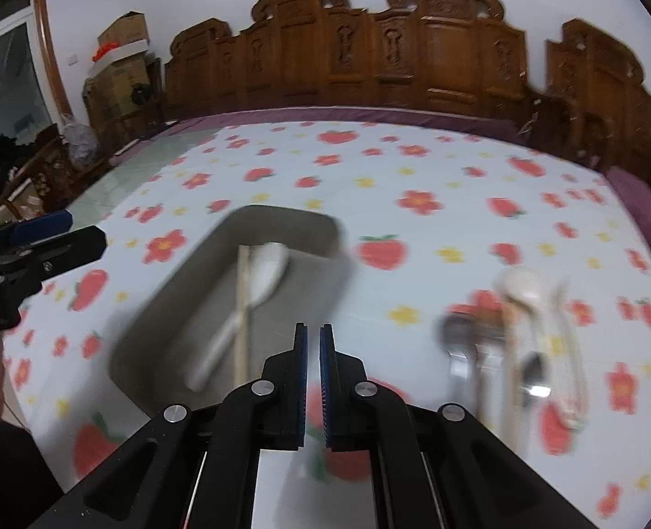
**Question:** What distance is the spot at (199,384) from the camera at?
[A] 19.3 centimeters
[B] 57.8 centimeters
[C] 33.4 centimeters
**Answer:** A

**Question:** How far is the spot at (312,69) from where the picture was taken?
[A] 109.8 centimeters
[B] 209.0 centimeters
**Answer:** A

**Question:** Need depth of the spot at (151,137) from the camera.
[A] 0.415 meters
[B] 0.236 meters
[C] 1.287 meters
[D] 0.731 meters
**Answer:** C

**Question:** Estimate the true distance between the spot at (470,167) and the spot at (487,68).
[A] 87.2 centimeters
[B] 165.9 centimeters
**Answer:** A

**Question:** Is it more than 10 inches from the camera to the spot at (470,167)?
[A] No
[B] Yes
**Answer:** B

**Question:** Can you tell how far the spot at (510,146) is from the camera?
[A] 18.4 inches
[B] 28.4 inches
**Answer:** A

